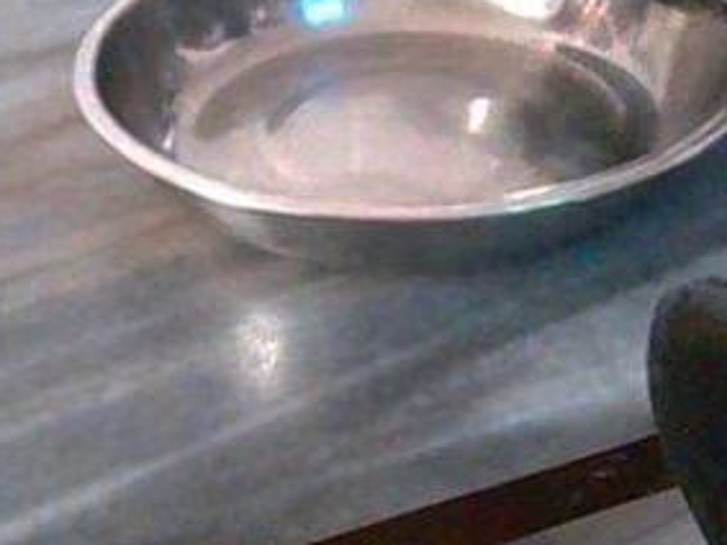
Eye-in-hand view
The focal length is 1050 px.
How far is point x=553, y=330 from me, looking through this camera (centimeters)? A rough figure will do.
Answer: ~21 centimeters
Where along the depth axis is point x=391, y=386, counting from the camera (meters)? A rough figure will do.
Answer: ~0.20 meters
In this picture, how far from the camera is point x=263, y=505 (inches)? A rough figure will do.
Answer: ~7 inches
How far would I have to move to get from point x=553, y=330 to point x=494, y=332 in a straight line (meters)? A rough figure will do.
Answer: ~0.01 meters
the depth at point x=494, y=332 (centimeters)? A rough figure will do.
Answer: ~21 centimeters
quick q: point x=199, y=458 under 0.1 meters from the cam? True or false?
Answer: false
